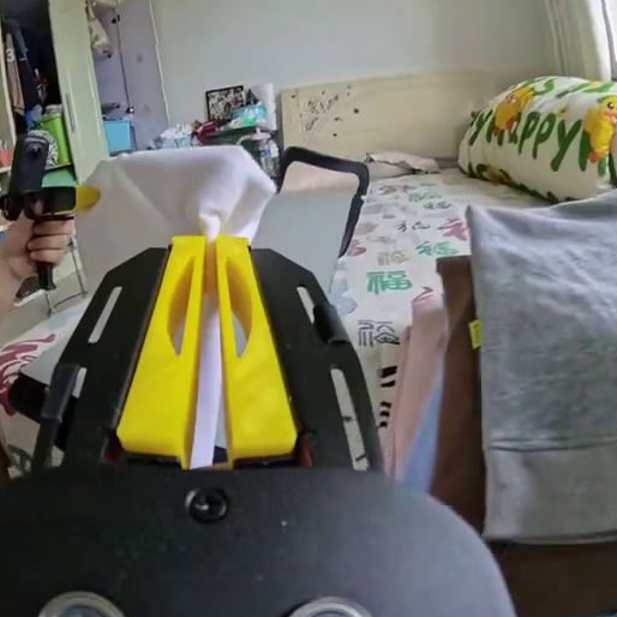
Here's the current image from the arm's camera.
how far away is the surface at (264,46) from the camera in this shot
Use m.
about 2.50 m
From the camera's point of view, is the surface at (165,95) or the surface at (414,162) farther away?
the surface at (165,95)
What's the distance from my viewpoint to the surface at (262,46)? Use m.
about 2.50 m
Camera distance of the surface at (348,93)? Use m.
about 2.60 m
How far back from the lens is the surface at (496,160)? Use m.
about 1.79 m
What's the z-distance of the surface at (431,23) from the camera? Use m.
about 2.14 m
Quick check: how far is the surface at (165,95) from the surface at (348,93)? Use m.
about 1.97 m
